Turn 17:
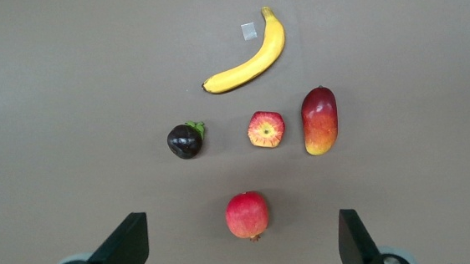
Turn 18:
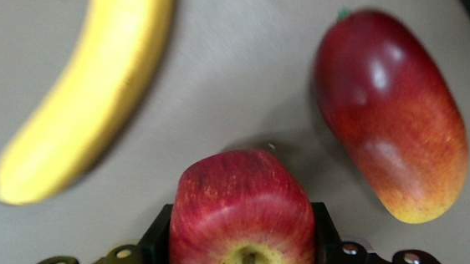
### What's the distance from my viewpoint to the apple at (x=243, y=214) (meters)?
about 0.128 m

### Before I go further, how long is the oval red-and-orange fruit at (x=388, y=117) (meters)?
about 0.111 m

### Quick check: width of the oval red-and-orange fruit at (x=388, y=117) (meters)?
about 0.059 m

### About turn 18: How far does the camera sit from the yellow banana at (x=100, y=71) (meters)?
about 0.161 m

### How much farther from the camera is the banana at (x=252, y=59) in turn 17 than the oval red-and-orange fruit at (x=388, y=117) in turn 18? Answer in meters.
0.427 m

